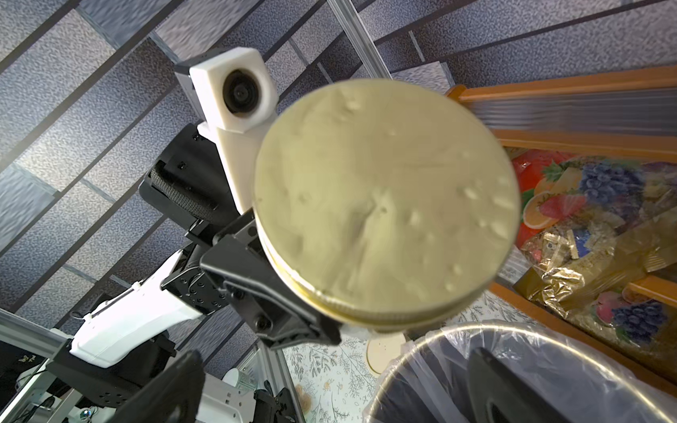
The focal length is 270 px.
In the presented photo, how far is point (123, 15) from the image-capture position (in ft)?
1.686

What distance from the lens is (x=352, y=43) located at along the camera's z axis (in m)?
0.729

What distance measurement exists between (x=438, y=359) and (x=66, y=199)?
2.463 feet

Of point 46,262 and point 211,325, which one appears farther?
point 211,325

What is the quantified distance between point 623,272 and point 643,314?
0.428 feet

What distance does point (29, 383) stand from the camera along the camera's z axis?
0.640 m

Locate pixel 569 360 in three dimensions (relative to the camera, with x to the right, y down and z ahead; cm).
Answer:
(17.1, 10.3, 20.3)

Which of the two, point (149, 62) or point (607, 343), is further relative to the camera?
point (149, 62)

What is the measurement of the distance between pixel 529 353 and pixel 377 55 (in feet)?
2.383

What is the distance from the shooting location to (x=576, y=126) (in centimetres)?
28.4

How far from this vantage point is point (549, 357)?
216 mm

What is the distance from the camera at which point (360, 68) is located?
0.766 metres

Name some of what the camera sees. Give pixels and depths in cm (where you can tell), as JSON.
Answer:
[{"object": "printed snack bag", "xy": [609, 218], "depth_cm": 29.6}, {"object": "lid", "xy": [385, 202]}]

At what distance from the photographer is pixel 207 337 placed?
30.07 inches

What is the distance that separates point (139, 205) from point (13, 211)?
0.686 ft

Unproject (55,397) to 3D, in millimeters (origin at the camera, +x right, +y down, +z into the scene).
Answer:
(-767, 468, 708)

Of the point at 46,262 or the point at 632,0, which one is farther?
the point at 46,262

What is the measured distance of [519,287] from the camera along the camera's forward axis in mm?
474
